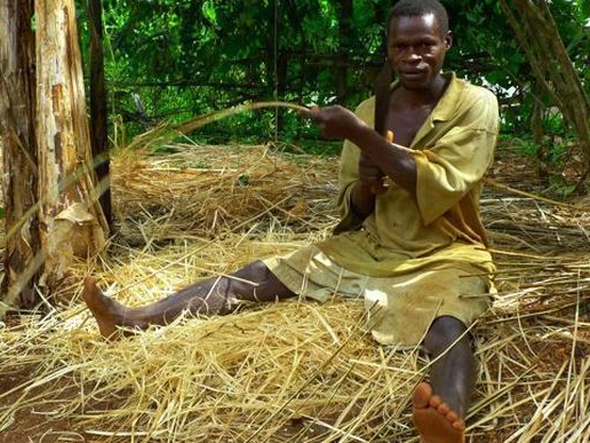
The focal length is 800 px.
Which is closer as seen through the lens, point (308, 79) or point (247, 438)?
point (247, 438)

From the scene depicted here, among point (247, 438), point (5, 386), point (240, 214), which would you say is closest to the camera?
point (247, 438)

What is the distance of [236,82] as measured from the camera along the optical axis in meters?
6.03

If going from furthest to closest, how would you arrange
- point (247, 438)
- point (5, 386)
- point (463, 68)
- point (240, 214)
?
1. point (463, 68)
2. point (240, 214)
3. point (5, 386)
4. point (247, 438)

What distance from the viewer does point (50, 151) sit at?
2.92 m

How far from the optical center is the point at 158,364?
2429 mm

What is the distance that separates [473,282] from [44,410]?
1.34m

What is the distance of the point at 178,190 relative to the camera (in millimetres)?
4150

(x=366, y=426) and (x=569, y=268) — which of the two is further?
(x=569, y=268)

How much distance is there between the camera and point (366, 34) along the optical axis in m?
5.49

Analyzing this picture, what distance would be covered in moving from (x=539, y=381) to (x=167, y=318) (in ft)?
4.03

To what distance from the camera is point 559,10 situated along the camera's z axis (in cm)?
421

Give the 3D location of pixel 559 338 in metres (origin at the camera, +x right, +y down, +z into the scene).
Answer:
(0.75, 0.33, 2.31)

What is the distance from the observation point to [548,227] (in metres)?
3.45

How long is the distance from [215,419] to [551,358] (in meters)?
0.94

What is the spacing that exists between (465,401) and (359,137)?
79 cm

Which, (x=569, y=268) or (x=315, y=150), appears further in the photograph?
(x=315, y=150)

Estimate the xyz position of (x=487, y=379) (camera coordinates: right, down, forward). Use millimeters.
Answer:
(525, 430, 2198)

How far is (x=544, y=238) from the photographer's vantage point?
10.8 feet

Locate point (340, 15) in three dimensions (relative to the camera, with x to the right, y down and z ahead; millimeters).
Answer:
(317, -1446, 5631)

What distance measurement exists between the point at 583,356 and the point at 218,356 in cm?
104

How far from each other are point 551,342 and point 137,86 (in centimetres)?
436

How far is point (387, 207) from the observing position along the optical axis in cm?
271
